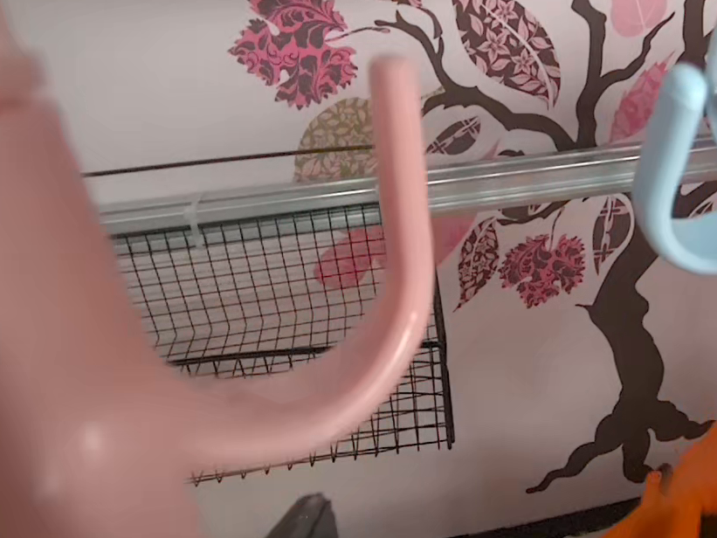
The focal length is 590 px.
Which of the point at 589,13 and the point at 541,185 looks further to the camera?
the point at 541,185

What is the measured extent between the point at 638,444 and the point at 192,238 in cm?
53.5

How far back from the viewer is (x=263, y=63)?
0.436 m

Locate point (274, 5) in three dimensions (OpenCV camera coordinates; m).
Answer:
(-0.055, -0.170, 0.413)

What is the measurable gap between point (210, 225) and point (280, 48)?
136 millimetres

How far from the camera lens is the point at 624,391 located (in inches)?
24.65

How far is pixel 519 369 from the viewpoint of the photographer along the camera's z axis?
0.606m

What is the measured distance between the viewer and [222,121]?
0.460 m

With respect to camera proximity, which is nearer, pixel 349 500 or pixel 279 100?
pixel 279 100

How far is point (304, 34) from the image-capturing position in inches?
16.70

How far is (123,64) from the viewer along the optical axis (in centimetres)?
43.6

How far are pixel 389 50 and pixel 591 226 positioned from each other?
0.243 m

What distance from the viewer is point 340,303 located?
1.820 ft

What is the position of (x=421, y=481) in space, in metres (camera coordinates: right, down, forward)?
(0.076, 0.217, 0.678)

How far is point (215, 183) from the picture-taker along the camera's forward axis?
486 mm

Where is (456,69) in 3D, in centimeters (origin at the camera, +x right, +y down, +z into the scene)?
(7.5, -14.4, 43.6)

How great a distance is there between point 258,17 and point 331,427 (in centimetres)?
39.7

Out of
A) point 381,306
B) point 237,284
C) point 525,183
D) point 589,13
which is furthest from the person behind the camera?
point 237,284

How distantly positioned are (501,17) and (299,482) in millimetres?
486

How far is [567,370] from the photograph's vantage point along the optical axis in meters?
0.608

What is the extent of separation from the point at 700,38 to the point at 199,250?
43.5 cm

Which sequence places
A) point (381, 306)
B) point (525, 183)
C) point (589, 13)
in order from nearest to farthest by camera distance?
point (381, 306) < point (589, 13) < point (525, 183)

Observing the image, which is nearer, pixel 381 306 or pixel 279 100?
pixel 381 306
